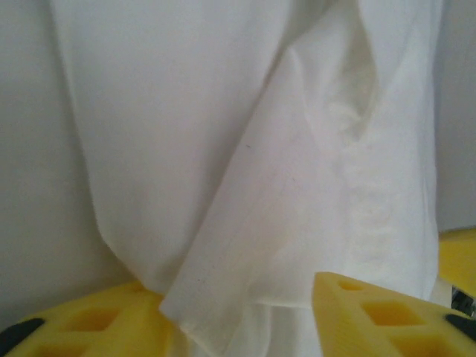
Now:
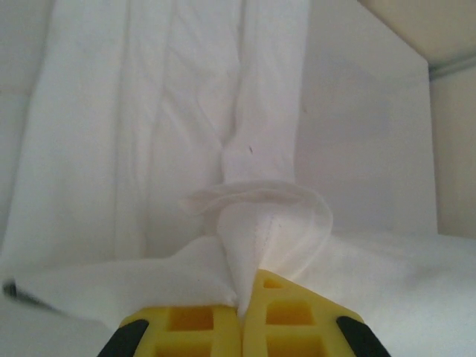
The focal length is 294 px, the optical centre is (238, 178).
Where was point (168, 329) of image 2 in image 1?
on the gripper
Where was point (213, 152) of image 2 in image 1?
out of view
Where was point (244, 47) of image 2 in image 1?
out of view
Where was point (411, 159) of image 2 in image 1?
out of view
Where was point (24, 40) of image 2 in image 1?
out of view
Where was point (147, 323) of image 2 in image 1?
on the gripper
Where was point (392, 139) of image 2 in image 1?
out of view
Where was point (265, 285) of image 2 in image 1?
on the gripper
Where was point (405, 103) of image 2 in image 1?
out of view
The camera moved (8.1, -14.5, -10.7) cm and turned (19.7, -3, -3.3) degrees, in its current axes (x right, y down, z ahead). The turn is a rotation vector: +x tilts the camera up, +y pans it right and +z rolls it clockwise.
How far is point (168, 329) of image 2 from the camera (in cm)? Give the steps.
In image 1: it moves with the camera, so can't triangulate
Estimated depth ≈ 6.1 cm
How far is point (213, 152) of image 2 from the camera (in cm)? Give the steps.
In image 1: out of view, so can't triangulate
Estimated depth ≈ 27.6 cm
